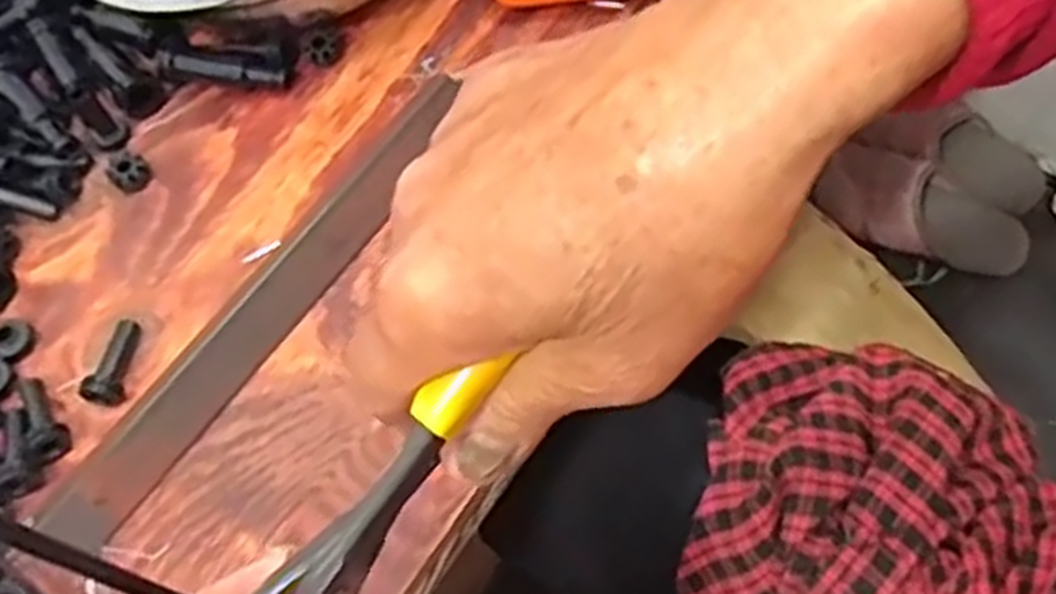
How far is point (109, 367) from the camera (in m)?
0.456
